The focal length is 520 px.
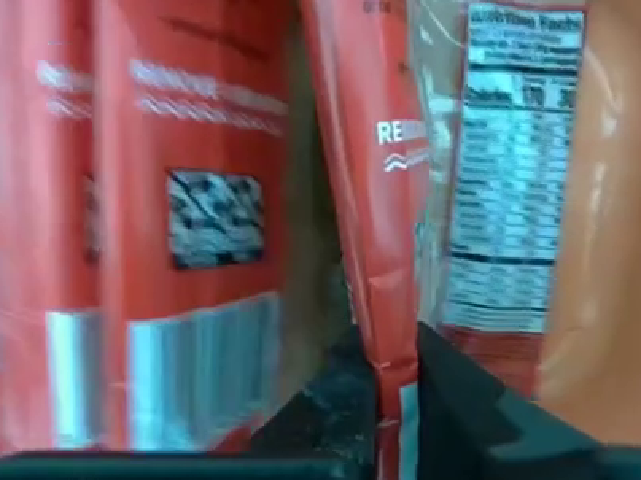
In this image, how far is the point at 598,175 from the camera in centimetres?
18.0

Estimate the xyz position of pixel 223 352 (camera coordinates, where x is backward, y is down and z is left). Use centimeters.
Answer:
(-9.7, 2.1, 1.8)

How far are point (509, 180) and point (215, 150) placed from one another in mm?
120

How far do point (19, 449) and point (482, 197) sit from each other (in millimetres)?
151

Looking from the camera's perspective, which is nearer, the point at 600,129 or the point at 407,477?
the point at 407,477

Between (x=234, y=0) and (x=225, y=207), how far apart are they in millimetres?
36

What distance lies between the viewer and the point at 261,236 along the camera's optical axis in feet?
0.338

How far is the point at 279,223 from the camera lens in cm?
10.9

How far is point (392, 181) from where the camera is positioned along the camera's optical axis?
0.262ft

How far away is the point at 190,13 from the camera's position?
0.278ft

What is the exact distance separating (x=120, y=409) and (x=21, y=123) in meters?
0.051

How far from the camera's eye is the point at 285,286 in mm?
116

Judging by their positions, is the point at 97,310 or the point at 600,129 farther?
the point at 600,129

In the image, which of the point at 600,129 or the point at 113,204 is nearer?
the point at 113,204

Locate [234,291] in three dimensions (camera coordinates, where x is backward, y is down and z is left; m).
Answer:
(-0.098, 0.010, 0.016)

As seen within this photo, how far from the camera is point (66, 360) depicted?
9.2cm

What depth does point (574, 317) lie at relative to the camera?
189 millimetres

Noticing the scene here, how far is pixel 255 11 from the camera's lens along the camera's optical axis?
9.6 centimetres

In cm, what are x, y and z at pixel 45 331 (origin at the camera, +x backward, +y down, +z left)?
(-9.2, 1.6, 4.9)

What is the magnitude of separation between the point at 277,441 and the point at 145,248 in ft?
0.131

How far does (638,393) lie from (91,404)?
191 mm
